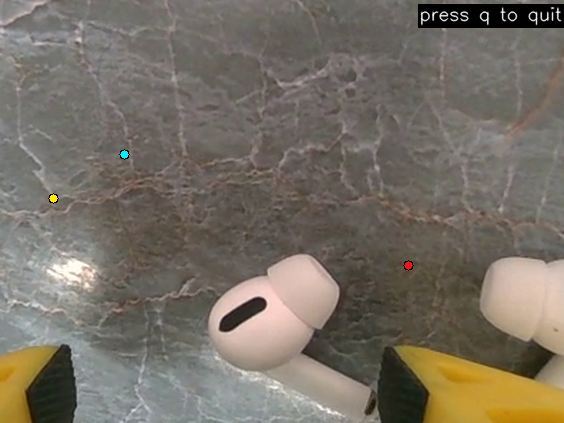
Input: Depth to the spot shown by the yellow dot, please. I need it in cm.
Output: Approximately 10.2 cm.
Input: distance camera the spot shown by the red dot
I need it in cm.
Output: Roughly 10.0 cm from the viewpoint.
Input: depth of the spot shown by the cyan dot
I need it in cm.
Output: Estimated at 9.9 cm.
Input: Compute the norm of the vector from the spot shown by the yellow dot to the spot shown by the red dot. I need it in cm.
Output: Straight line: 6.6 cm.
